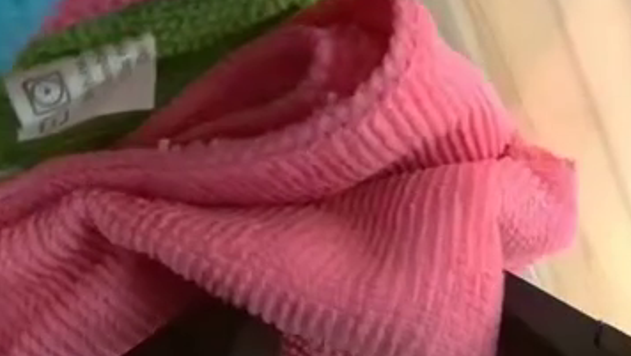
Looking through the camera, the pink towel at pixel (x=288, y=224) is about 85 millimetres away.
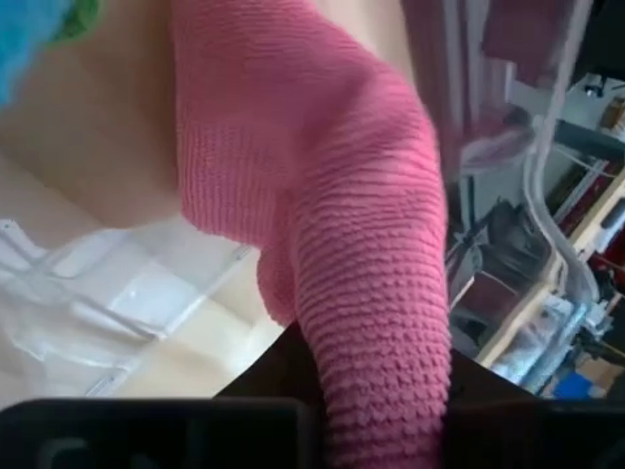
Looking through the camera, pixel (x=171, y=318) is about 163 millimetres away.
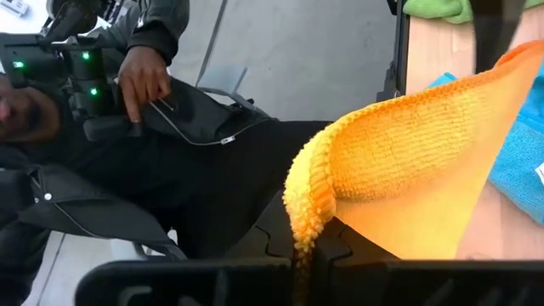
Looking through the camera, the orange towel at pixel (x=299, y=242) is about 73 millimetres away.
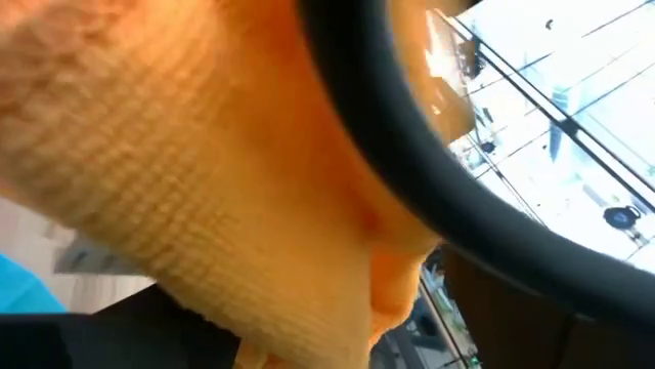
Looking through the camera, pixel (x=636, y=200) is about 2649 millimetres away.
